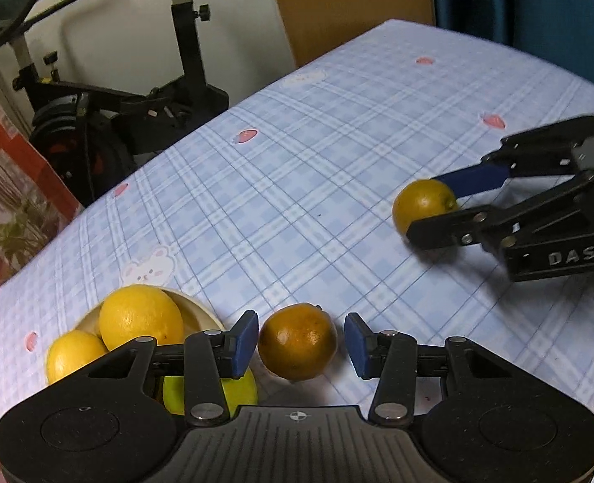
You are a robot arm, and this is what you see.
the surface at (189, 351) distance from lens = 3.6 inches.
the surface at (213, 383) depth = 2.9 inches.
the surface at (459, 68) observed depth = 13.3 inches.
the surface at (533, 332) camera range = 5.9 inches.
camera-to-surface at (106, 450) distance = 1.7 inches.
the surface at (518, 193)-the surface at (190, 409) closer to camera = The surface at (190, 409).
